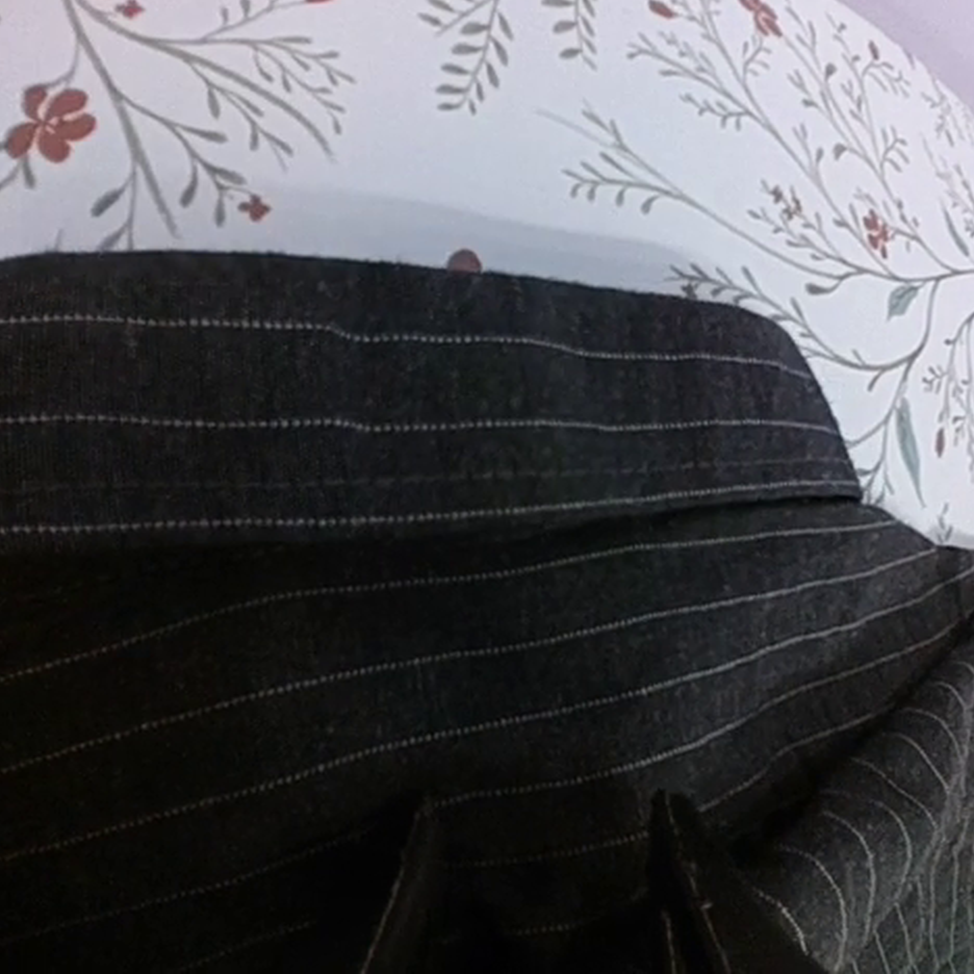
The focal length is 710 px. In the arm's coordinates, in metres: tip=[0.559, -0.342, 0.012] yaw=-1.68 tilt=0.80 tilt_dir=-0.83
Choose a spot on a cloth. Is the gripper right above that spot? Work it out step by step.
Cloth: at (375, 619)
Spot straight below the gripper: (541, 822)
Offset right in the picture: about -0.023 m
Offset up in the picture: about 0.031 m
Picture right, in the arm's axes = (cos(yaw), sin(yaw)) = (cos(-1.68), sin(-1.68)) = (-0.109, -0.994)
Picture up, in the arm's axes = (-sin(yaw), cos(yaw)) = (0.994, -0.109)
Move = offset right * picture right + offset up * picture up = -0.023 * (-0.109, -0.994) + 0.031 * (0.994, -0.109) = (0.033, 0.019) m
New position = tip + move = (0.559, -0.342) + (0.033, 0.019) = (0.592, -0.323) m
Length of the move = sqrt(0.033^2 + 0.019^2) = 0.038 m
Lined up (within 0.02 m)? 0.038 >= 0.02, so no
